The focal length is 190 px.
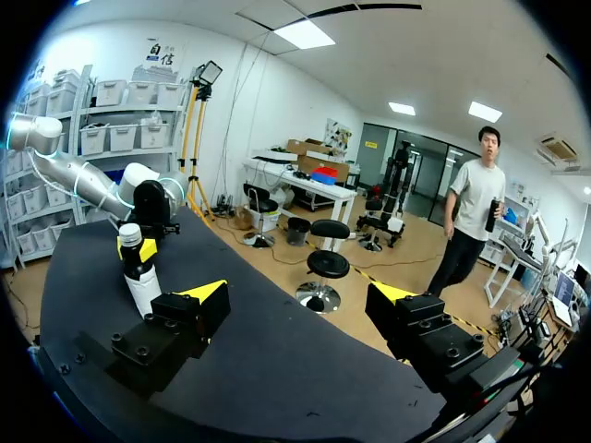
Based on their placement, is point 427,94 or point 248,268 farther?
point 427,94

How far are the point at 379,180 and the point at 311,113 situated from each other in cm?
260.8

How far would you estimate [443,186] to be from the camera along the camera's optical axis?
3636 mm

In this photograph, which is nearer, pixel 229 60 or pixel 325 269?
pixel 325 269

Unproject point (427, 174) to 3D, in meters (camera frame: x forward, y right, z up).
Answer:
(3.870, 3.029, 1.090)

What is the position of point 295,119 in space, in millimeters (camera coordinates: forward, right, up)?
(2976, -97, 1701)

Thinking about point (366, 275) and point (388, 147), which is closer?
point (366, 275)

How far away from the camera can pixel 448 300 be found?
1.489m

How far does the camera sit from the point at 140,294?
0.232 m

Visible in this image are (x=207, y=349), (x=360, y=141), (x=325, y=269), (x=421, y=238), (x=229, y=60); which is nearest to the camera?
(x=207, y=349)

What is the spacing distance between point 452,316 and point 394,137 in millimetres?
4309

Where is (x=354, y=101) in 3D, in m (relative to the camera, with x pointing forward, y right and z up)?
(3.691, 1.206, 2.699)

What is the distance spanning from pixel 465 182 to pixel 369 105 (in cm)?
358.5

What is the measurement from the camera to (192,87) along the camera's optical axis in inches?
50.88

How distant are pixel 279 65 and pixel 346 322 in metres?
3.329

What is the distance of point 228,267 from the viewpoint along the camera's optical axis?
506mm

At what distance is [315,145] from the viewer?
3.088 m

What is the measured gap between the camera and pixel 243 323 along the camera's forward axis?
1.136 ft

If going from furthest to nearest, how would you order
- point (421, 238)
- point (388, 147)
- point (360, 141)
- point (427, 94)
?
point (360, 141)
point (388, 147)
point (421, 238)
point (427, 94)

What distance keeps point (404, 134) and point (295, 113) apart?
2.895 meters

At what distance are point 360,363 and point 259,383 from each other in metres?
0.193

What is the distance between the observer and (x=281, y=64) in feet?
7.413

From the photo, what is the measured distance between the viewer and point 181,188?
0.436 metres
